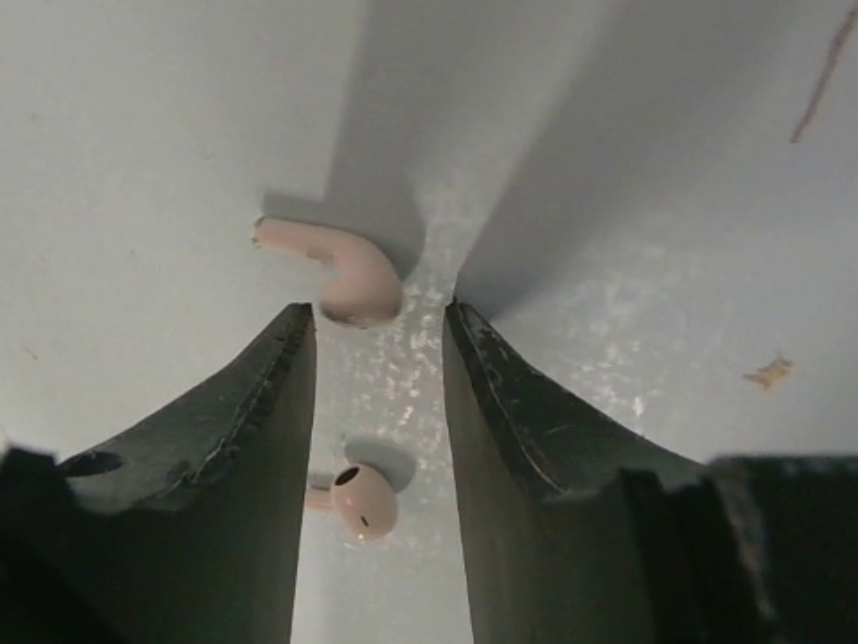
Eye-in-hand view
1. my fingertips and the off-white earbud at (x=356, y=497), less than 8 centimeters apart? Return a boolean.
true
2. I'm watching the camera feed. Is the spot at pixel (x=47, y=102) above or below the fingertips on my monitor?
above
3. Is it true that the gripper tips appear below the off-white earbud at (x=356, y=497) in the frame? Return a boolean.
false
